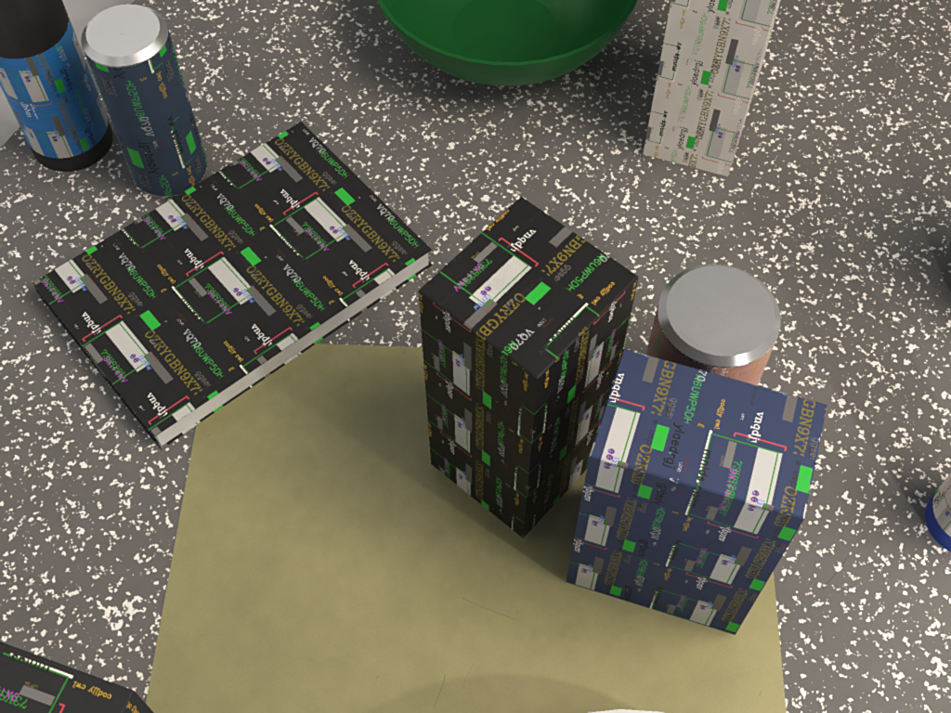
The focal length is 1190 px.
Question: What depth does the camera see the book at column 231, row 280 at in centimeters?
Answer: 77.5

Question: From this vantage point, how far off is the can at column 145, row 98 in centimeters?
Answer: 74.7

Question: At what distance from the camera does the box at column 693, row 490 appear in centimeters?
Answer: 54.1

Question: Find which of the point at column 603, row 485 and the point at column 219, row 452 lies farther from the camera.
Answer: point at column 219, row 452

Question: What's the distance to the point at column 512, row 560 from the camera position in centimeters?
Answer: 69.5

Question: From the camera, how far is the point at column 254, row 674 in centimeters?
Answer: 66.0

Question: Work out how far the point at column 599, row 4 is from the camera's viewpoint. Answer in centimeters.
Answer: 90.2

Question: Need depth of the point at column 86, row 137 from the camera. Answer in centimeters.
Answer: 82.8

